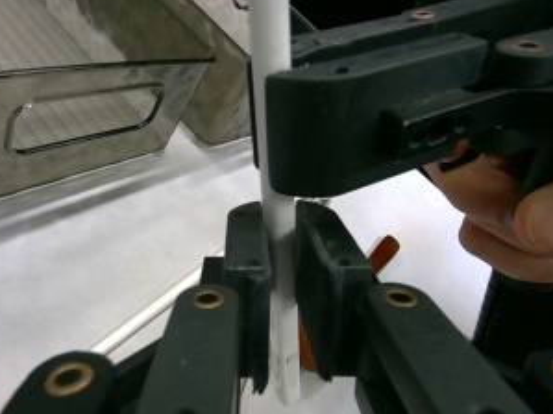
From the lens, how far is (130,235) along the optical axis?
0.216m

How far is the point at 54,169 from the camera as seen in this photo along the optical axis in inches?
7.75

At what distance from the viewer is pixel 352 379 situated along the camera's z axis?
24.0 cm

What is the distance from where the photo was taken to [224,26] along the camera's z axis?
408mm

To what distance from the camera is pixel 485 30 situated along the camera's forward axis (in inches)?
3.60

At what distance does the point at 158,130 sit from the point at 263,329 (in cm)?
18.2

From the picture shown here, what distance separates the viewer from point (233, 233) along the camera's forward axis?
4.17 inches

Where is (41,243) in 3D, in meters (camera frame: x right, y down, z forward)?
(-0.113, 0.017, 0.184)

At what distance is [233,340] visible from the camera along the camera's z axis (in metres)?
0.069

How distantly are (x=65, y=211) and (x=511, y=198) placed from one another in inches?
7.67

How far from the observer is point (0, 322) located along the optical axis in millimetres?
154

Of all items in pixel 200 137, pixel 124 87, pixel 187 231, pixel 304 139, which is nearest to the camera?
pixel 304 139

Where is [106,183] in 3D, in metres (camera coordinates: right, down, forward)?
(-0.099, -0.013, 0.227)

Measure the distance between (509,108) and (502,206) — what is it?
53 millimetres

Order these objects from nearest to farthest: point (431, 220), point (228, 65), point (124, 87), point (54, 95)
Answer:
point (54, 95), point (124, 87), point (228, 65), point (431, 220)

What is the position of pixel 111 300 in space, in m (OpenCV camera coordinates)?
(-0.079, 0.045, 0.186)

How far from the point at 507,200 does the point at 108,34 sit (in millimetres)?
271

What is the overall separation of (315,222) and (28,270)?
0.458 ft

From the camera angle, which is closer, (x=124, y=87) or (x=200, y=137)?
(x=124, y=87)

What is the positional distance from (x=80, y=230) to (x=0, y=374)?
0.252ft

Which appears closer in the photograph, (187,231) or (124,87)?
(124,87)

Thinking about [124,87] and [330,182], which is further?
[124,87]

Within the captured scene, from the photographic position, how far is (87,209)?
0.210 metres
